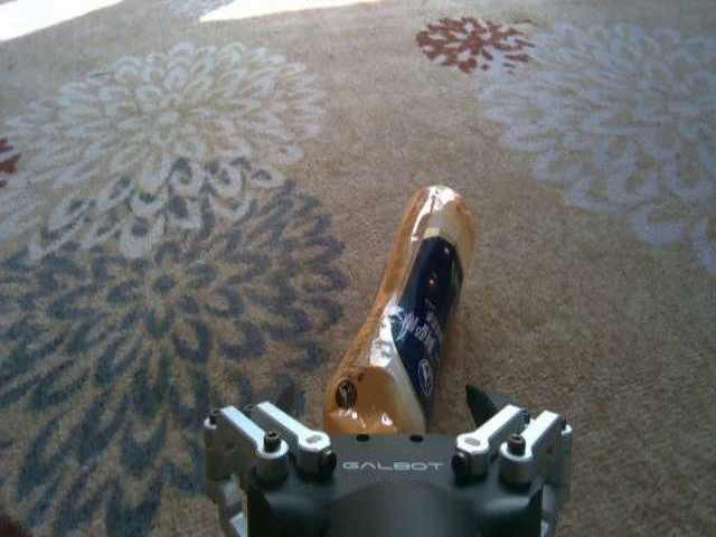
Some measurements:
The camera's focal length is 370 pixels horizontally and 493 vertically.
Can you tell how far the spot at (189,96) is from the camera? Reply in plain English. The depth is 54.7 cm.
Can you tell how far the spot at (200,170) is from the camera? Reply in plain English. The depth is 43.5 cm.
Can you tell how far the spot at (147,284) is from the camera? Reply in plain English. The depth is 33.0 cm.
Can you tell how far the spot at (392,376) is from the camera? Reply in plain English. The depth is 20.4 cm.
Can you tell how far the spot at (178,188) is from the camera? Reply in plain English. The depth is 41.3 cm.
Can you tell how far the spot at (469,156) is from the camera? Reply in plain English. The depth is 44.8 cm.
Tell me the distance between the spot at (469,156) and the spot at (65,420). Reply in plain English. About 43.5 cm.
Measure how far the spot at (147,284) and the spot at (189,96) are from each other. Reply in plain English. About 30.8 cm apart.
